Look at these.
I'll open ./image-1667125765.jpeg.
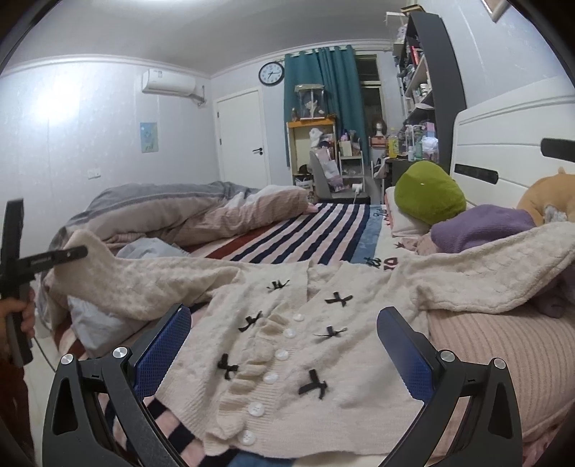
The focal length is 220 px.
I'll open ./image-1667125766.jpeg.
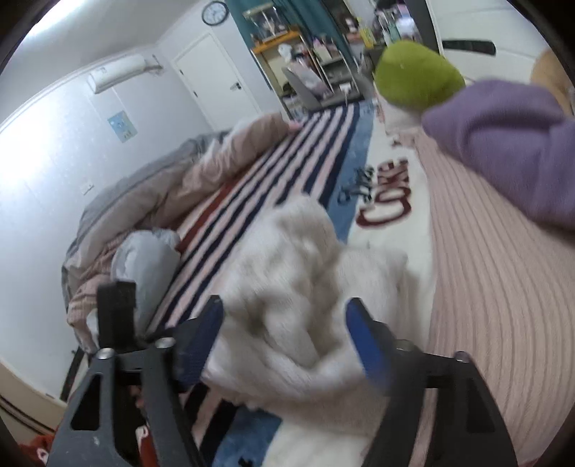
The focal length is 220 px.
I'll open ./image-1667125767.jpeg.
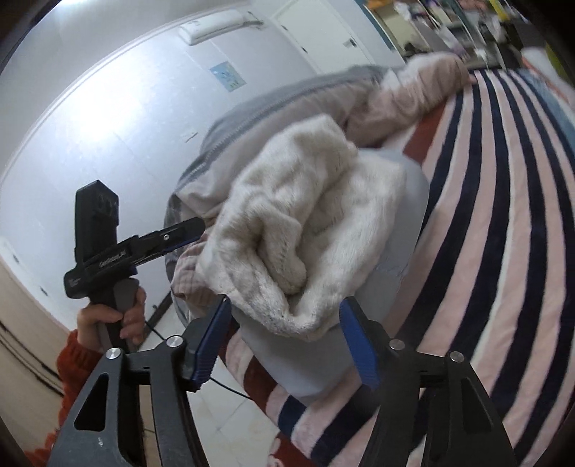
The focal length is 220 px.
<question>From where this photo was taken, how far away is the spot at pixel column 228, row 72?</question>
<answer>2.010 metres.</answer>
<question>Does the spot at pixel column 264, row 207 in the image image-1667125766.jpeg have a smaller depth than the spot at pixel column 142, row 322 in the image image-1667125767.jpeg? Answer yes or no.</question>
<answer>No.</answer>
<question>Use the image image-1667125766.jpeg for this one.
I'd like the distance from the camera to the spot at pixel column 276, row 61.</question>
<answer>2.067 metres.</answer>
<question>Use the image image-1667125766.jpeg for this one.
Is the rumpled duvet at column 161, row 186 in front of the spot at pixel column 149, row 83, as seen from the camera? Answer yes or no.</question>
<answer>Yes.</answer>
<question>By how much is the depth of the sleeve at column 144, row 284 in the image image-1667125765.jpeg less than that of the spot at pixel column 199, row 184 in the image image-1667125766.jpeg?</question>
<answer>0.369 metres.</answer>
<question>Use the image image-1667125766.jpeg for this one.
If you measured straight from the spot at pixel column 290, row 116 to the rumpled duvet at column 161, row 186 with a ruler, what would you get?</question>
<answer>2.306 metres.</answer>
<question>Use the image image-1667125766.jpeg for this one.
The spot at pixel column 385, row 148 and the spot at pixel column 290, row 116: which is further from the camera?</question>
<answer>The spot at pixel column 290, row 116.</answer>
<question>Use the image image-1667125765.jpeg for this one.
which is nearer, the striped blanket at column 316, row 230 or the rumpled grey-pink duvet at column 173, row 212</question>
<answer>The rumpled grey-pink duvet.</answer>
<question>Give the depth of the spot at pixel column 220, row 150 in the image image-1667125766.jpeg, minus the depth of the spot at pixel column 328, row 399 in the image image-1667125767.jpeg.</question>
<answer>0.642 metres.</answer>
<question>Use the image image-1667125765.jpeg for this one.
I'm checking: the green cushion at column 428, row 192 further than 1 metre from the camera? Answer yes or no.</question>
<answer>No.</answer>
